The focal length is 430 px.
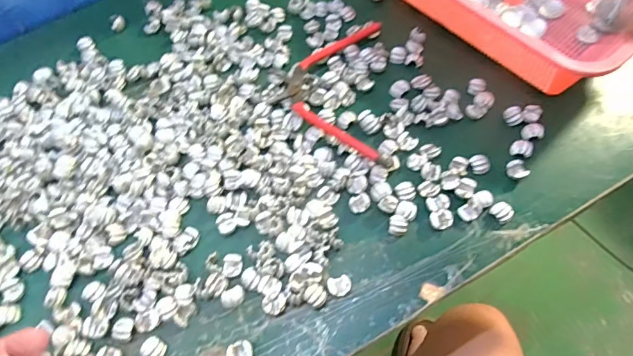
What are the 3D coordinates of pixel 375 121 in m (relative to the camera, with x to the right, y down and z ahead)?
(0.054, -0.052, 0.389)

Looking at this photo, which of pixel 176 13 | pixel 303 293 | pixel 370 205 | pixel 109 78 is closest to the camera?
pixel 303 293

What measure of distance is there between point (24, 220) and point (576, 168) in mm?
471

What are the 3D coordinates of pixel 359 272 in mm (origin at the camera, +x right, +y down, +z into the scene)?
(34, 74, 335)

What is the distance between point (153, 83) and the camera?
422 millimetres

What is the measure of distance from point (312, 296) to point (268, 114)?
178 millimetres

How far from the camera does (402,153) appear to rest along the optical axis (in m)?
0.381

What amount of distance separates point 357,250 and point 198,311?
13.2cm

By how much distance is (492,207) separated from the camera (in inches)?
13.79

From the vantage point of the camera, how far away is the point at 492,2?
45.1cm

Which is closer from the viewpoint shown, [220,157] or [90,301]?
[90,301]

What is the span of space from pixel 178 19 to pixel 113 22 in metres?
0.069

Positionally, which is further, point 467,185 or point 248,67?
point 248,67

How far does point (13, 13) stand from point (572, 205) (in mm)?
583

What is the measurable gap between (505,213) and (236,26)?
0.326m

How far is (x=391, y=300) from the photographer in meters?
0.325

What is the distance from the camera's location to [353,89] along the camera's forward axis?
0.415 meters

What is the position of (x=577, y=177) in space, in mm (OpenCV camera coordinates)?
(223, 0, 364)

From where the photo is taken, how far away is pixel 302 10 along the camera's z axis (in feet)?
1.539

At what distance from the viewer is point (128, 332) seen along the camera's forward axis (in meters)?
0.314

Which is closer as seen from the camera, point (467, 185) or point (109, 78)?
point (467, 185)

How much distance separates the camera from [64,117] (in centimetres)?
40.3

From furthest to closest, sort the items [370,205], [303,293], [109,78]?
1. [109,78]
2. [370,205]
3. [303,293]
